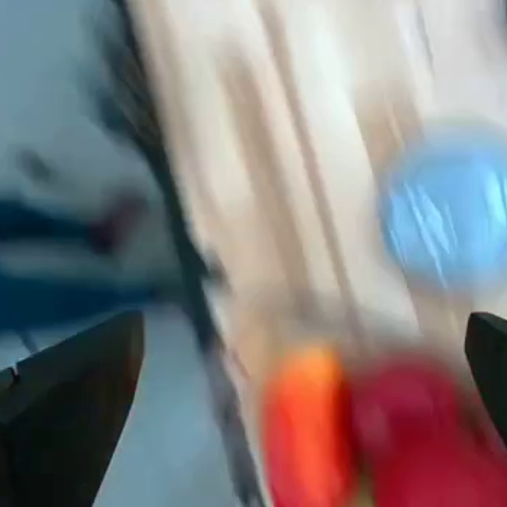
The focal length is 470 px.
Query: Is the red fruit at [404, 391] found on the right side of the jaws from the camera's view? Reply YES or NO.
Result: YES
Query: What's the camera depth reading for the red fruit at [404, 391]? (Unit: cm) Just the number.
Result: 25.3
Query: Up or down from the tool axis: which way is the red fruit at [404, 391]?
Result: down
